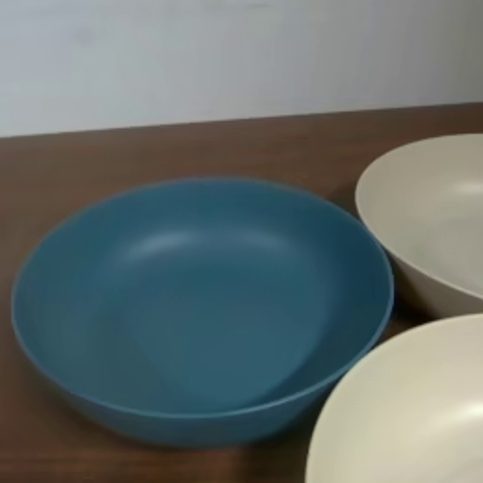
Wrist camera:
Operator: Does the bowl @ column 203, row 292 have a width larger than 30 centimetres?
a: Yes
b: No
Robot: b
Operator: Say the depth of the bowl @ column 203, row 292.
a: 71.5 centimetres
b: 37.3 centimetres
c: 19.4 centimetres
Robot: b
